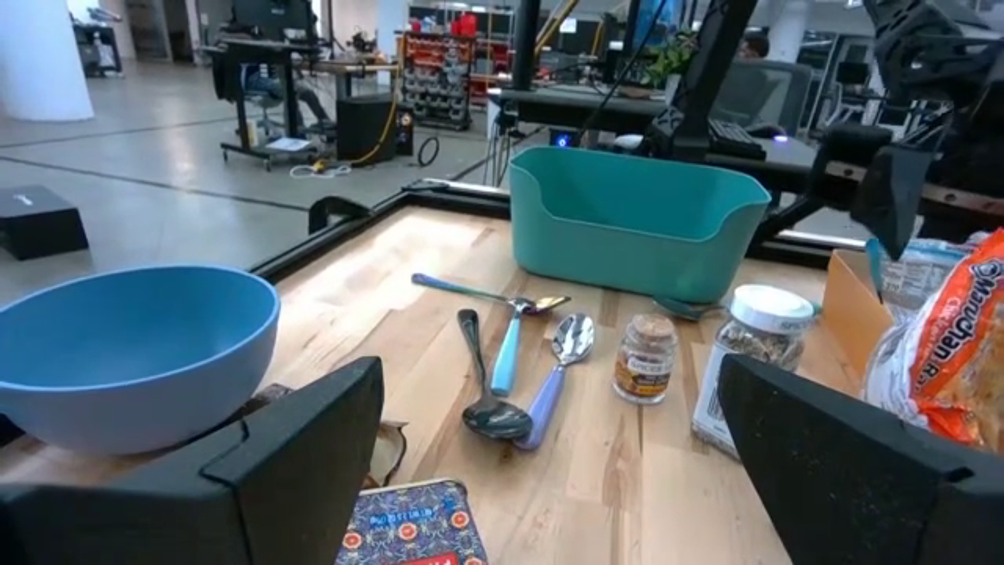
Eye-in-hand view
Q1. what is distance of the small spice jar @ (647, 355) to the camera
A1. Approximately 0.357 meters

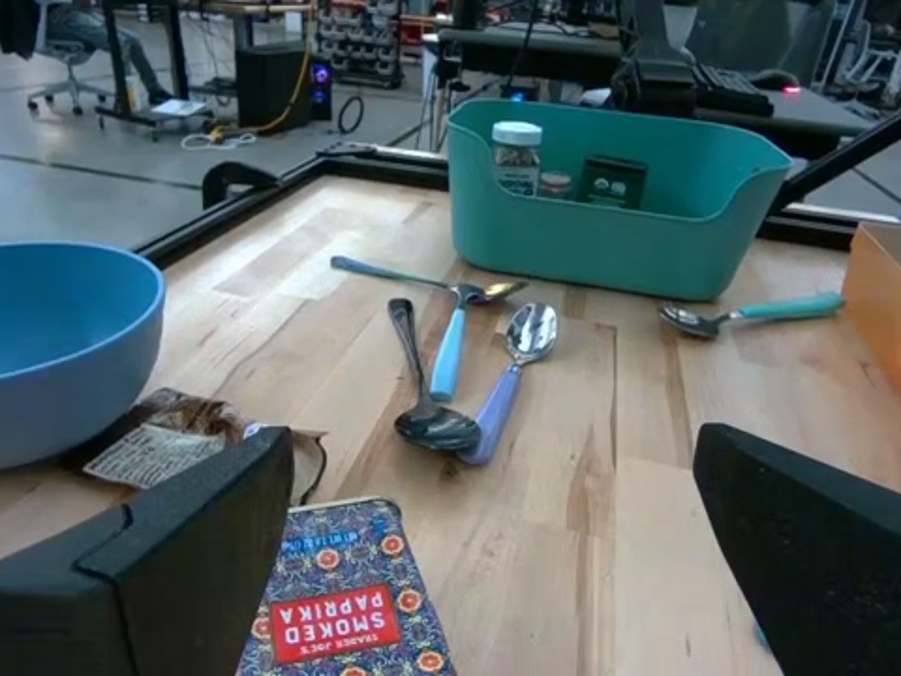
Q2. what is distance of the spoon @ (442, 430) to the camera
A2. Approximately 0.315 meters

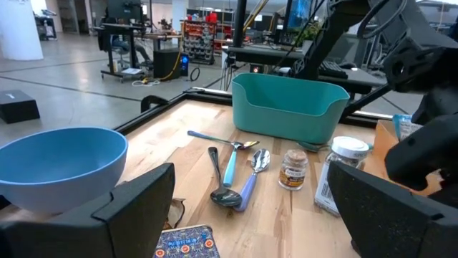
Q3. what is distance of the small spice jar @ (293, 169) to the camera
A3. Approximately 0.360 meters

